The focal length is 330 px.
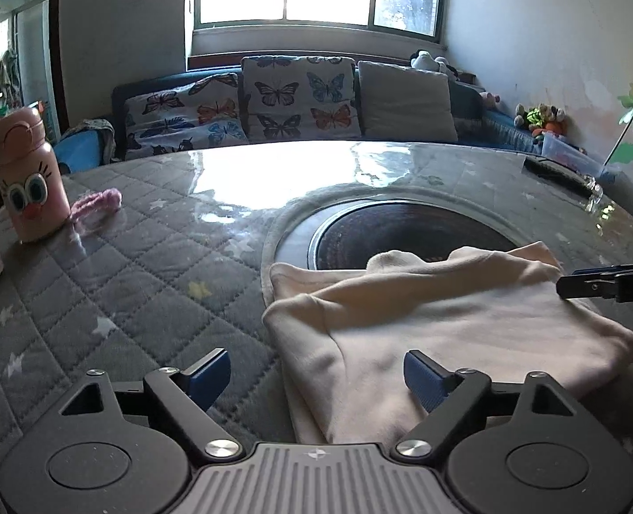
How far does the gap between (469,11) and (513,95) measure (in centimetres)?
86.4

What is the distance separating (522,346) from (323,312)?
0.141 meters

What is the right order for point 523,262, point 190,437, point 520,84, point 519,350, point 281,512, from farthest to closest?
1. point 520,84
2. point 523,262
3. point 519,350
4. point 190,437
5. point 281,512

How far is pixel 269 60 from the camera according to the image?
146.7 cm

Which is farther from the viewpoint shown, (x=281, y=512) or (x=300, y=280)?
(x=300, y=280)

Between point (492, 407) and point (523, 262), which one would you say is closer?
point (492, 407)

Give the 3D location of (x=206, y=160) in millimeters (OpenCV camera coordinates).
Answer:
(-161, -143, 451)

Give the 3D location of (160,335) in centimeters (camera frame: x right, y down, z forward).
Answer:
(-10.4, 5.1, 19.7)

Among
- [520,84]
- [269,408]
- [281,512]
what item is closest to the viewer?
[281,512]

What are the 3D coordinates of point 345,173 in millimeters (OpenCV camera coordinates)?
(39, -110, 425)

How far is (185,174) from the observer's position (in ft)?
1.336

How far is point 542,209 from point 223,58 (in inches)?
78.99

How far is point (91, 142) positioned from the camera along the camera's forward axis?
1.138m

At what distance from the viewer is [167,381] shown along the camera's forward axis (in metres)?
0.091

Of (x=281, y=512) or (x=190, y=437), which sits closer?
(x=281, y=512)

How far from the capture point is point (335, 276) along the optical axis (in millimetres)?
250

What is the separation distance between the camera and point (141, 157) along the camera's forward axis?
127.9cm

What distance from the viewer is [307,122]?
5.262ft

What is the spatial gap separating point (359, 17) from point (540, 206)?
8.345 ft

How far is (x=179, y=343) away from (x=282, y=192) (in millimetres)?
222

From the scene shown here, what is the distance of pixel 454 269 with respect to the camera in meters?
0.239

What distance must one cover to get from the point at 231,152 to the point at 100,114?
5.300ft

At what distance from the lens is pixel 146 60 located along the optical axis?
1.403 meters
